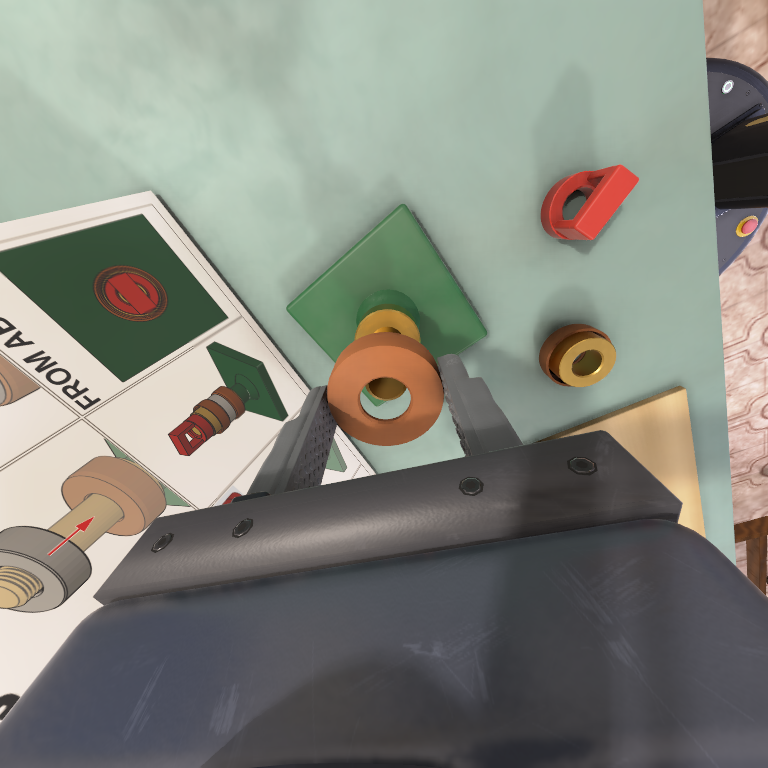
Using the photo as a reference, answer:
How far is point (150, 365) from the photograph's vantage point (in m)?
0.213

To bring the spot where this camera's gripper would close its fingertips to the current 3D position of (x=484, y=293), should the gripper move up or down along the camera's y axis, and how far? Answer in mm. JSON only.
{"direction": "up", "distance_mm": 83}

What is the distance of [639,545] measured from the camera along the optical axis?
41mm

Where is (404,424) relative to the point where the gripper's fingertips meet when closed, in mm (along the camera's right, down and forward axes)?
(9, 19, -7)

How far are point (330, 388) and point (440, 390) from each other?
0.172 ft

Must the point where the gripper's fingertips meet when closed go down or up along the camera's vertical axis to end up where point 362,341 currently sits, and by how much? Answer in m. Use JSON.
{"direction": "up", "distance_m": 0.022}

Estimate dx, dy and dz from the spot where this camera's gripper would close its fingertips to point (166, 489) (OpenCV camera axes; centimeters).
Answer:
(-15.5, 7.3, 5.3)

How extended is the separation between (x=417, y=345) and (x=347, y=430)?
5.6cm

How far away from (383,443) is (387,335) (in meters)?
0.056

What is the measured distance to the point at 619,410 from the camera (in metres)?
0.316

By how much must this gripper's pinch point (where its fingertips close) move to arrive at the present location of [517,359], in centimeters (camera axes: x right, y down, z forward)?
(13.2, -2.6, 13.8)

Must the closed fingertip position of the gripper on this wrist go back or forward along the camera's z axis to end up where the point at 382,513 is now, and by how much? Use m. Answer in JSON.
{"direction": "back", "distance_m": 0.097}

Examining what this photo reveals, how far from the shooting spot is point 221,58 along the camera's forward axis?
19.7 centimetres

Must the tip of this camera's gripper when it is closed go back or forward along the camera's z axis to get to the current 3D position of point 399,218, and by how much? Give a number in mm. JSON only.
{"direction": "forward", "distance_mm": 67}

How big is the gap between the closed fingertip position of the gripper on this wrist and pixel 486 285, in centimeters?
16.4

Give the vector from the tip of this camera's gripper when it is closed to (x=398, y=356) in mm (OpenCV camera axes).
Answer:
(6, -14, -24)

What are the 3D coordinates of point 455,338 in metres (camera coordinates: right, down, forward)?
(0.064, -0.041, 0.266)

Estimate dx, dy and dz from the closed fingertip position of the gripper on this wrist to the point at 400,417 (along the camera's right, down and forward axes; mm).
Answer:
(7, 15, -7)

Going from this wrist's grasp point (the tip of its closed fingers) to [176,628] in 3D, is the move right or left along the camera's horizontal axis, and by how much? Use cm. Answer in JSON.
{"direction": "left", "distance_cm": 3.5}

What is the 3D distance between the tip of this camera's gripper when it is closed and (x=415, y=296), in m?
0.123
